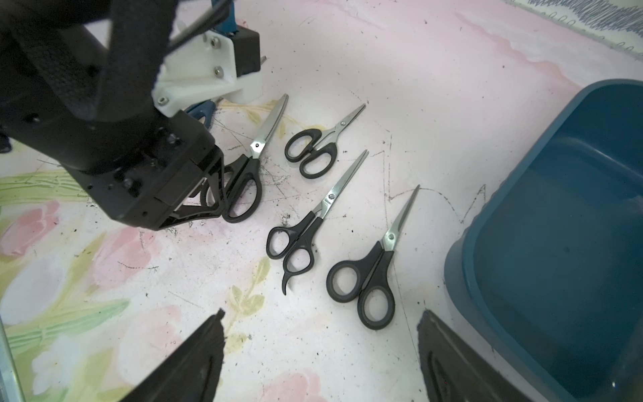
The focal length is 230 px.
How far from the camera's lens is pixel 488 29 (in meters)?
0.31

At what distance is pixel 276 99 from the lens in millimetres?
297

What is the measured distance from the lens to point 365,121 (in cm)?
27.5

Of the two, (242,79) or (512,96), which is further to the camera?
(512,96)

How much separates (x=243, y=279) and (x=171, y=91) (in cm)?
16.1

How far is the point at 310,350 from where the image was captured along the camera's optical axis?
0.642ft

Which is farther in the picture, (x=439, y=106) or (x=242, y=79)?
(x=439, y=106)

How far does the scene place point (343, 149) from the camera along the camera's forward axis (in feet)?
0.86

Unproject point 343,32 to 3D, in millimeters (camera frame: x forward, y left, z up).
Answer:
(332, -37, 226)

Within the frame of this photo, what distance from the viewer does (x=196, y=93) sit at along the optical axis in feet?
0.45

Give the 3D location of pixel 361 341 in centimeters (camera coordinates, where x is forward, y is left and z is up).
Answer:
(19.5, -3.8, -11.7)

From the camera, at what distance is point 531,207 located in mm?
218

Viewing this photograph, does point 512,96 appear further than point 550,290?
Yes

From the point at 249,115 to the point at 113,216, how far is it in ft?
0.69

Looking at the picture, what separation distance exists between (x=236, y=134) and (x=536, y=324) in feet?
1.13

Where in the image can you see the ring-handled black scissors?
[368, 278]

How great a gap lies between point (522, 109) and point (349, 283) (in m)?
0.28

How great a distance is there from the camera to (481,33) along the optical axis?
0.31 meters
